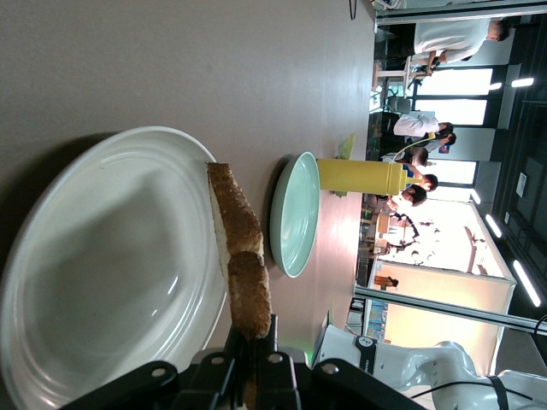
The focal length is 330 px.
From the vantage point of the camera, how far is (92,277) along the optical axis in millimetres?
198

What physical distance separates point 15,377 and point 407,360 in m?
0.93

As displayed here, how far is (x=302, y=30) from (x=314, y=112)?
154 mm

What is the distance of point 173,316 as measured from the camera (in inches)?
10.64

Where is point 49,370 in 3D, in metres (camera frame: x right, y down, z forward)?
(-0.122, 0.087, 0.177)

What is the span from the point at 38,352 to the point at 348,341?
0.88 metres

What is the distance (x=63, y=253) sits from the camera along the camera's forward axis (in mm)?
179

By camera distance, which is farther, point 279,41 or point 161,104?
point 279,41

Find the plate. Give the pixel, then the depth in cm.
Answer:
(94, 290), 20.0 cm

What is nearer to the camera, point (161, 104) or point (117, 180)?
point (117, 180)

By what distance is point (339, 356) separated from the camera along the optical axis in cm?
90.7

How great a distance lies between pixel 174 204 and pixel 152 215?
25 millimetres

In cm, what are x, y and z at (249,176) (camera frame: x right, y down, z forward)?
(-3.2, -3.9, 40.5)

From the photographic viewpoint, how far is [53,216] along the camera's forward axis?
0.556 feet

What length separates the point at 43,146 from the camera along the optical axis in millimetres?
171

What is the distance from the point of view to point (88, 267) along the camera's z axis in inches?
7.67

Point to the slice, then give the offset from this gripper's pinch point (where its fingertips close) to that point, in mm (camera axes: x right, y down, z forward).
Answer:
[240,257], offset (-5, -41, -21)

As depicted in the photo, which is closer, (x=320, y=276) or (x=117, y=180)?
(x=117, y=180)

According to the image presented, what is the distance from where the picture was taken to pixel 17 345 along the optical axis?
0.515 feet
